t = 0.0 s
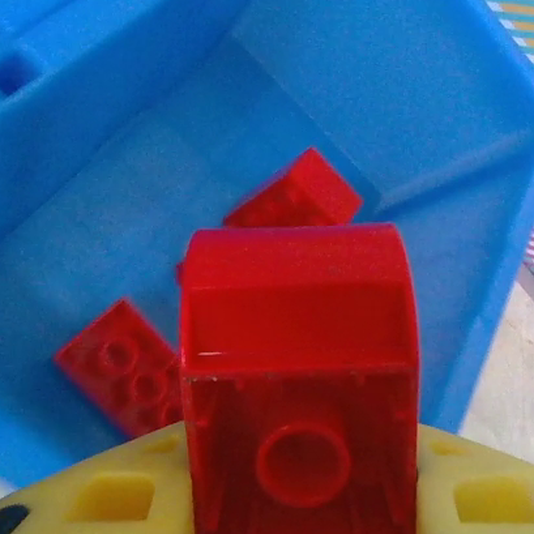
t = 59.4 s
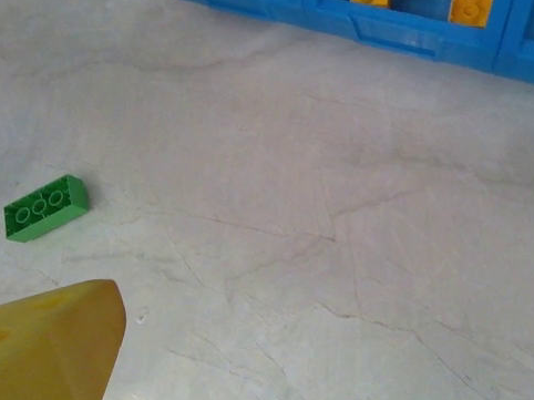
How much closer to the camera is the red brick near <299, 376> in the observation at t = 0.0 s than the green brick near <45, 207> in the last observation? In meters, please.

0.299

